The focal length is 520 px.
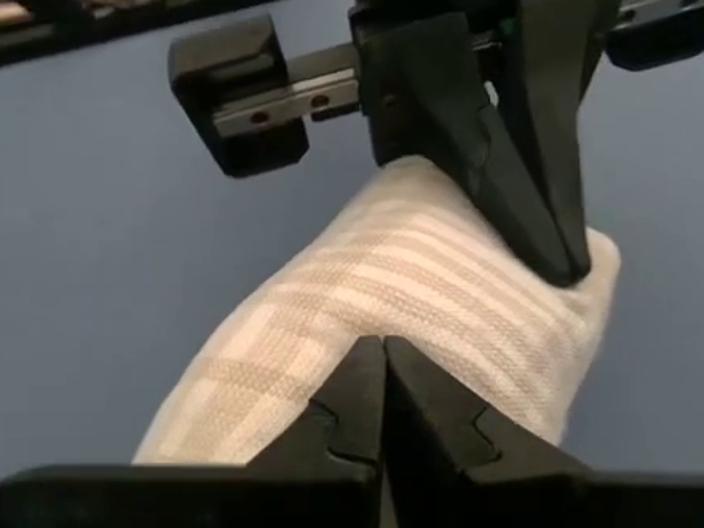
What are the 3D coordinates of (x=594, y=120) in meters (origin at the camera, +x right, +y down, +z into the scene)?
(0.136, -0.081, 0.296)

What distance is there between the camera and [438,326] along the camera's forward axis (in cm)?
10.5

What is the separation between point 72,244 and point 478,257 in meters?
0.192

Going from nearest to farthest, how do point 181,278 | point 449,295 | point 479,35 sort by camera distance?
point 449,295 < point 479,35 < point 181,278

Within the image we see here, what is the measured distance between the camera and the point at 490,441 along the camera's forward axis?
0.065 m

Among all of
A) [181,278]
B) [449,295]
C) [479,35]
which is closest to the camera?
[449,295]

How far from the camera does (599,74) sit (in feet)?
1.098

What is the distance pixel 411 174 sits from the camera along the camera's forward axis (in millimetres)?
142

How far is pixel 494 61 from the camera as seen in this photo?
0.500ft

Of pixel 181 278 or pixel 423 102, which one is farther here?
pixel 181 278

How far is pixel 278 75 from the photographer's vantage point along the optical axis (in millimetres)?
155

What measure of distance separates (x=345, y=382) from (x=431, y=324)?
3.0 cm

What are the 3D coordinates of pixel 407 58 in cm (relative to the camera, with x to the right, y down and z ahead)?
(1.5, -5.6, 14.1)

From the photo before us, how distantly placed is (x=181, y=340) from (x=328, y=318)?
10.8 centimetres

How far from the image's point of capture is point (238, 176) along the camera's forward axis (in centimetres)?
17.9

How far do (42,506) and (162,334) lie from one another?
169mm

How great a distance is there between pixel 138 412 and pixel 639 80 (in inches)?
13.33

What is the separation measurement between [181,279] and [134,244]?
3.4 cm

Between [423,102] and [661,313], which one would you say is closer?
[423,102]

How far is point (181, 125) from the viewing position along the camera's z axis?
30.5 centimetres

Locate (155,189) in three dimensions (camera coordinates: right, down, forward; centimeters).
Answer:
(-10.0, -3.8, 26.2)

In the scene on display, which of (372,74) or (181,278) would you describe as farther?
(181,278)

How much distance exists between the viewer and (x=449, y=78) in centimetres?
14.0
